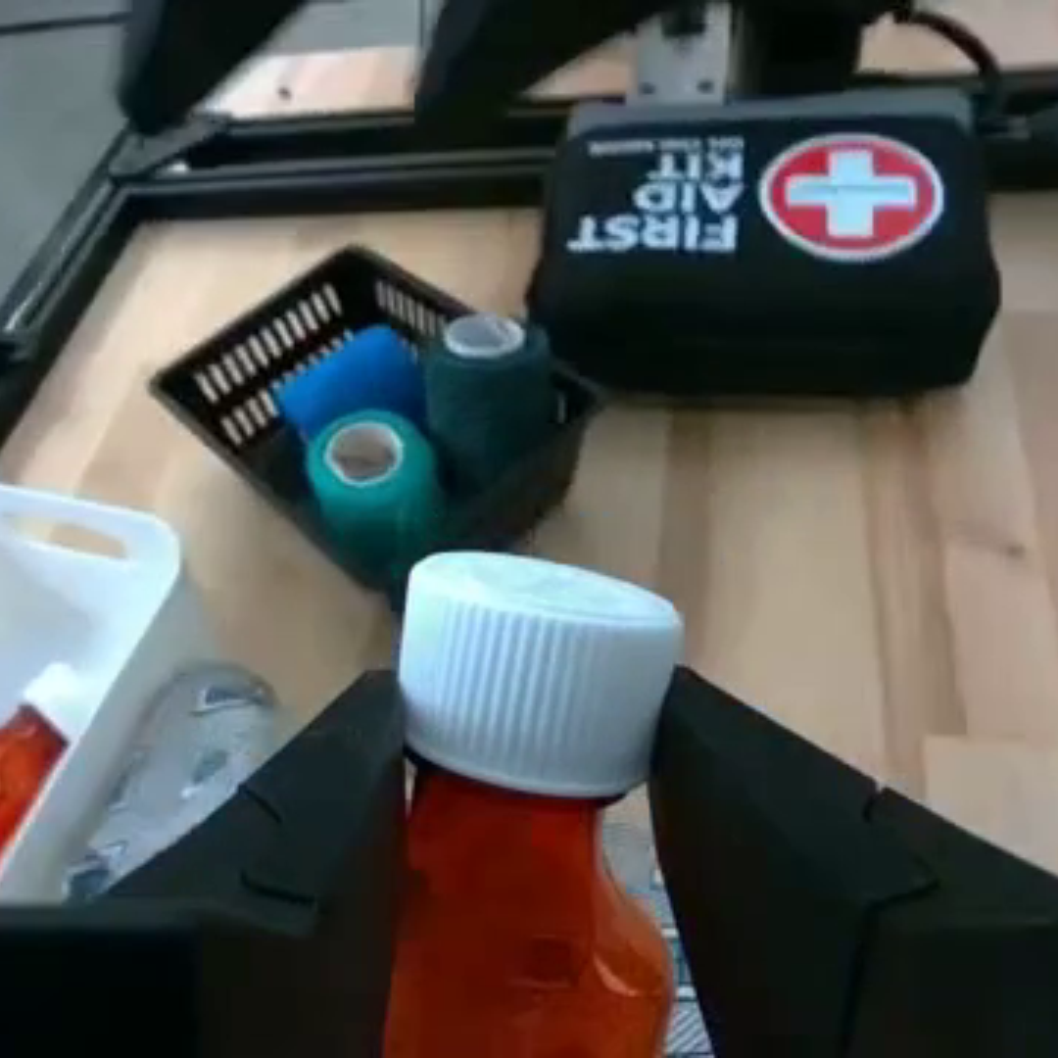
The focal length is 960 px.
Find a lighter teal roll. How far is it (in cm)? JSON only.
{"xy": [368, 454], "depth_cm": 34.3}
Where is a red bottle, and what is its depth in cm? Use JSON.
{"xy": [539, 648], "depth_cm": 8.7}
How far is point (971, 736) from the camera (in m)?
0.294
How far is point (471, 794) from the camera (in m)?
0.090
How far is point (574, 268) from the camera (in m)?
0.372
